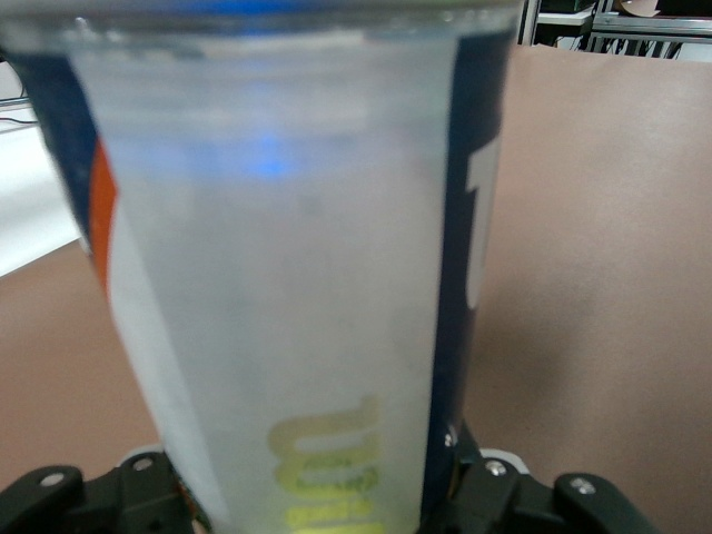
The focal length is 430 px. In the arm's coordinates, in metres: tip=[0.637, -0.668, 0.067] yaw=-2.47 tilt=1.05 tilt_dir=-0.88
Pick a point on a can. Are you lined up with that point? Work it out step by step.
Can: pixel (279, 289)
Going straight down, the gripper lands at: (343, 519)
Error right in the picture: about 0.002 m
Error up in the picture: about -0.045 m (as if seen from straight overhead; perspective puts the point's pixel above the landing spot)
Picture right, in the arm's axes = (cos(yaw), sin(yaw)) = (cos(-2.47), sin(-2.47)) = (-0.783, -0.622)
Picture up, in the arm's axes = (-sin(yaw), cos(yaw)) = (0.622, -0.783)
Move = error right * picture right + error up * picture up = 0.002 * (-0.783, -0.622) + (-0.045) * (0.622, -0.783) = (-0.030, 0.034) m
Target = tip + move = (0.637, -0.668) + (-0.030, 0.034) = (0.607, -0.634) m
Distance to move = sqrt((-0.030)^2 + 0.034^2) = 0.045 m
Lined up (within 0.02 m)? 0.045 >= 0.02, so no
